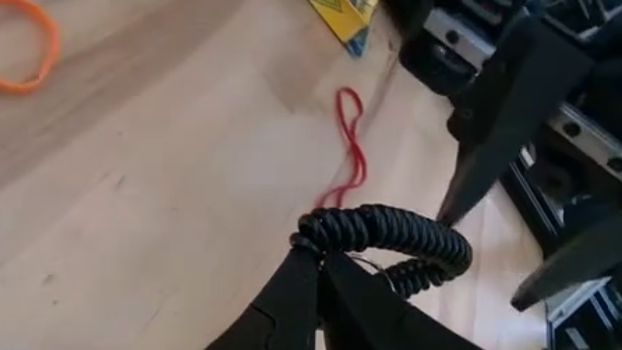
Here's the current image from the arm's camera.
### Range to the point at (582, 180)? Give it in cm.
19.3 cm or so.

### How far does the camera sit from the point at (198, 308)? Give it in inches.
The depth is 7.2 in.

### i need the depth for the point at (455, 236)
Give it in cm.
Maybe 13.0 cm.

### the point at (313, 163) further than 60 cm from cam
No

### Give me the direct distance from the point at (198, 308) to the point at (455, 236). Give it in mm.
It comes to 109 mm.

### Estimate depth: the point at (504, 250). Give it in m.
0.490 m from the camera.

